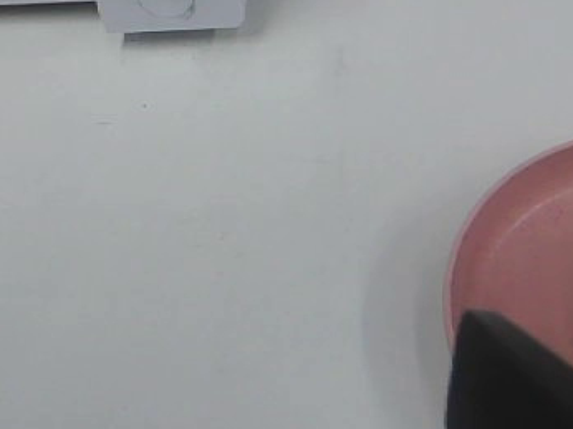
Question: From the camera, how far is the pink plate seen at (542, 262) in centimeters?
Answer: Along the camera's viewing axis, the pink plate seen at (542, 262) is 39.7 centimeters out.

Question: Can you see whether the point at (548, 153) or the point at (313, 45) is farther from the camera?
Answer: Between the point at (548, 153) and the point at (313, 45), the one lying at greater depth is the point at (313, 45).

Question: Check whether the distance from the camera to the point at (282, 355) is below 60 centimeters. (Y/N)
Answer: Y

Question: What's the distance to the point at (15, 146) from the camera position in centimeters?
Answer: The range from the camera to the point at (15, 146) is 48.6 centimeters.

